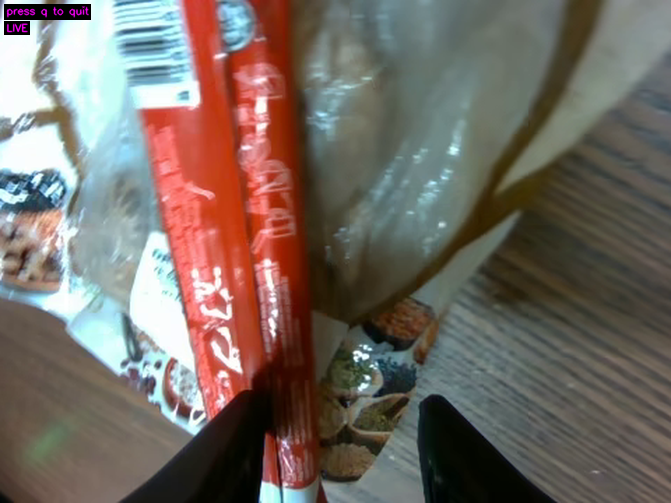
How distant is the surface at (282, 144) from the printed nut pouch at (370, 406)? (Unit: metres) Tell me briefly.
About 0.058 m apart.
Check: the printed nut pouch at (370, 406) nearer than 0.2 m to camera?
yes
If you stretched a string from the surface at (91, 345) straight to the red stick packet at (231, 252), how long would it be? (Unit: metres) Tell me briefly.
The distance is about 0.065 m.
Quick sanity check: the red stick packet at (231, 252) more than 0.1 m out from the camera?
no
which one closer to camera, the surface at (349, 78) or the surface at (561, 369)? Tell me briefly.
The surface at (349, 78) is nearer the lens.
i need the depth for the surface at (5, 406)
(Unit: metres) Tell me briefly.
That's 0.227 m.
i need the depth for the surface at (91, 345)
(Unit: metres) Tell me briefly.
0.124 m, roughly.
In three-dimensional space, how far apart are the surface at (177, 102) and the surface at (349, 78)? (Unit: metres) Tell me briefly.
~0.031 m
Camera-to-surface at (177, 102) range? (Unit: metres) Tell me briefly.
The depth is 0.081 m.
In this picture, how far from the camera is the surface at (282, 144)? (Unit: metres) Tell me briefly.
It's 0.080 m away.
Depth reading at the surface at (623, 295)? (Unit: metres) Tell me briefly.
Roughly 0.097 m from the viewpoint.
